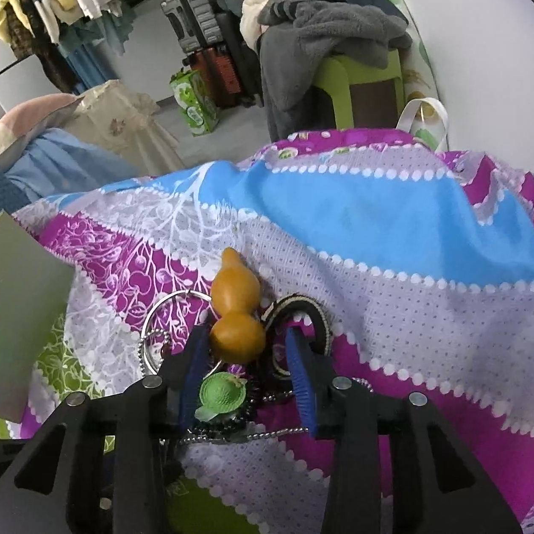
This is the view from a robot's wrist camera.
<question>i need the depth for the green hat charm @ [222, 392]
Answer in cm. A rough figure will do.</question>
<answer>13 cm, roughly.</answer>
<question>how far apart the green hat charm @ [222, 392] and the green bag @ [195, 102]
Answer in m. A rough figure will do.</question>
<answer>1.33 m</answer>
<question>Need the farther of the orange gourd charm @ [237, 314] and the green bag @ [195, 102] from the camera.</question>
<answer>The green bag, by depth.</answer>
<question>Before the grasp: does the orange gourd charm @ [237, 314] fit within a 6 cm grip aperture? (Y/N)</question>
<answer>Y.</answer>
